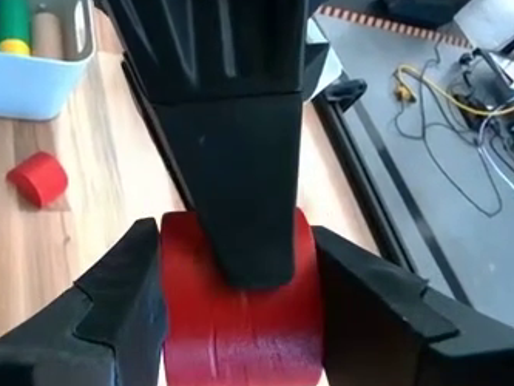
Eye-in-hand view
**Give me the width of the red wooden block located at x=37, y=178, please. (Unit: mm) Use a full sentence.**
Edge to edge, the red wooden block located at x=37, y=178 spans 37 millimeters.

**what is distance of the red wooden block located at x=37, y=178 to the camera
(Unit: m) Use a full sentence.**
Along the camera's viewing axis, the red wooden block located at x=37, y=178 is 0.379 meters out.

